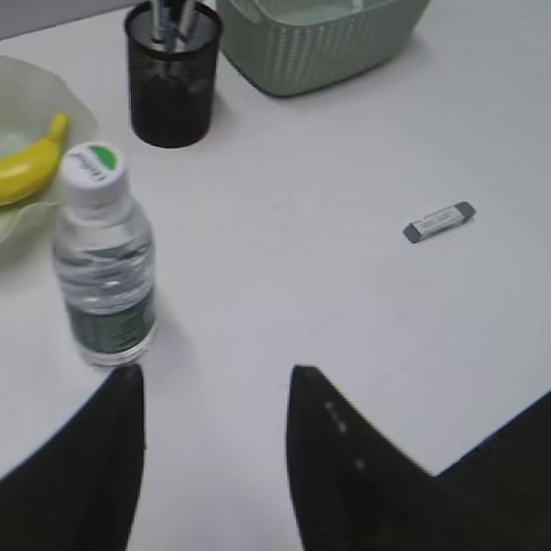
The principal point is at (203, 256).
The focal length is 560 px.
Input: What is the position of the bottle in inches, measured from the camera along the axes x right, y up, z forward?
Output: (-2.0, 0.2, 11.4)
